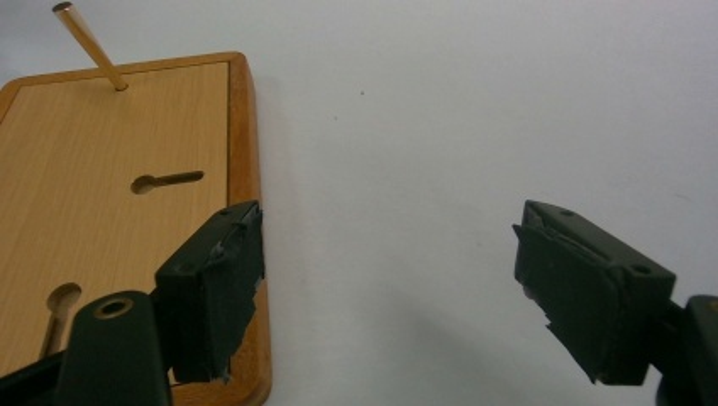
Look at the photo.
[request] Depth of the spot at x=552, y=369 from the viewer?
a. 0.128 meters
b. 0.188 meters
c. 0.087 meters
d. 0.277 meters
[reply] a
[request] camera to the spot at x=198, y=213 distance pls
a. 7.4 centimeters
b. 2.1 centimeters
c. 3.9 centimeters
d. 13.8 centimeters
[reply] d
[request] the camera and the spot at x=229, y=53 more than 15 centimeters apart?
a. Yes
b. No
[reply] a
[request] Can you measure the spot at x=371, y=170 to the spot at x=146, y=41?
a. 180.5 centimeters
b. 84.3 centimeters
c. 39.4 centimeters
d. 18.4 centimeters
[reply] d
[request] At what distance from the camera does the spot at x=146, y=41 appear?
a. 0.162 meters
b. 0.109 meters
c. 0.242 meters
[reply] c
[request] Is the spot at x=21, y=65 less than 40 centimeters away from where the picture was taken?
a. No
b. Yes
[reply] b
